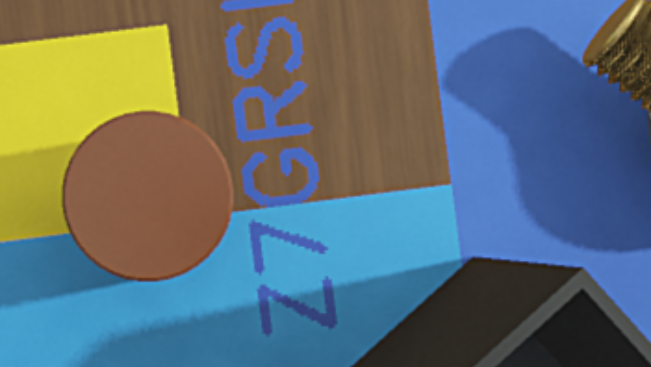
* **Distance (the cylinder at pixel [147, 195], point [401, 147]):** 6.0 cm
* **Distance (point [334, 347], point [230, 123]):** 5.1 cm
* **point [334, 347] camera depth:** 20.8 cm
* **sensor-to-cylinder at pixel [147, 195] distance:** 17.5 cm
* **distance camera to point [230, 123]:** 20.8 cm
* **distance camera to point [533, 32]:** 21.5 cm
